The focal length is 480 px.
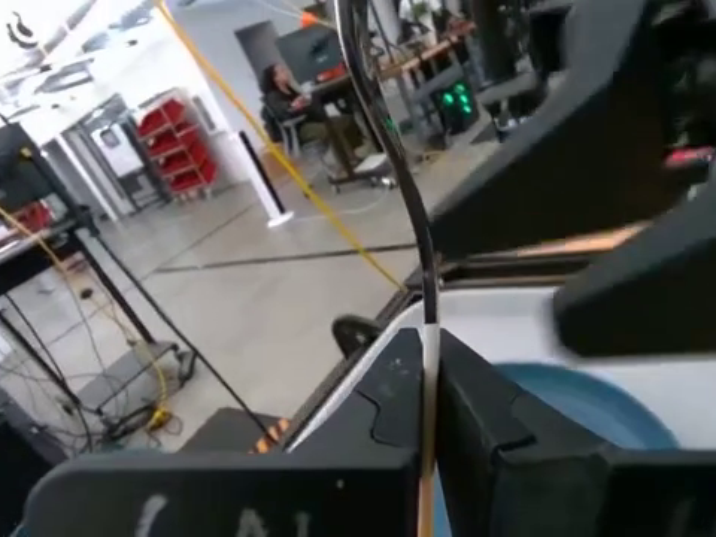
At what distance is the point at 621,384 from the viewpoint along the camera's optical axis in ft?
1.19

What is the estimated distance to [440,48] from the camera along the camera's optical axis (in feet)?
17.02

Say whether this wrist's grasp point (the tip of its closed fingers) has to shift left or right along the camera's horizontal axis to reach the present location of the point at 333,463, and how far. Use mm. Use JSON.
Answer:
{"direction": "left", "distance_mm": 17}

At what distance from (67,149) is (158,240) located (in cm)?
130.6

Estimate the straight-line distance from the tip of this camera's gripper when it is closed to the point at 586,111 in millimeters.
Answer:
70

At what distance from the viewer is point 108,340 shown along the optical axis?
10.928 feet

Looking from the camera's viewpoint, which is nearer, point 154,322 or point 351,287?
point 351,287

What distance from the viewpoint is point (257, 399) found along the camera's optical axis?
7.455 feet

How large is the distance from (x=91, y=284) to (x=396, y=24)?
3.93m

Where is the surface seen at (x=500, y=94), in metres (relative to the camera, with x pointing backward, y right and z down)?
(-0.856, 0.256, -0.311)

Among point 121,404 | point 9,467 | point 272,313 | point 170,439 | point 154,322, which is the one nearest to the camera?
point 9,467

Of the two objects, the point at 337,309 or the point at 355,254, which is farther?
the point at 355,254

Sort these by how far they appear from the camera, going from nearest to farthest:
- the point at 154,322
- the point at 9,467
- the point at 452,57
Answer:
1. the point at 9,467
2. the point at 154,322
3. the point at 452,57

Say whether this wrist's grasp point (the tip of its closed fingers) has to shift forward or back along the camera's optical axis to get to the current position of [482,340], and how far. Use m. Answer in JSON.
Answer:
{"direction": "forward", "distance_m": 0.362}

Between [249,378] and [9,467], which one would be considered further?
[249,378]

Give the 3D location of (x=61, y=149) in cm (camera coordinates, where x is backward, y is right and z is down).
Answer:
(-521.5, -313.0, -125.4)

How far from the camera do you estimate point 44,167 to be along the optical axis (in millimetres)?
2414

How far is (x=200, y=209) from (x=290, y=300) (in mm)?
3672

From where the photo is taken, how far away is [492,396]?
70 millimetres

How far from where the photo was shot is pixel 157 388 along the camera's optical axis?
2658 millimetres

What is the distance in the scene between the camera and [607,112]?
0.12 m

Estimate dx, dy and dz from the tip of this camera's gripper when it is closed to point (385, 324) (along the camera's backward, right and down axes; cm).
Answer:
(-44.4, 1.7, 4.4)

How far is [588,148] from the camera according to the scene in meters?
0.12

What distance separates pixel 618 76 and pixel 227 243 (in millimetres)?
5058

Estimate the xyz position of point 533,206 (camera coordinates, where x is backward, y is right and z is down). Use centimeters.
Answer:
(-11.5, 4.3, -1.5)

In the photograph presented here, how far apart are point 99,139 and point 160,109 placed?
2.560 feet

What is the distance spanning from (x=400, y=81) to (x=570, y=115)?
5156 mm
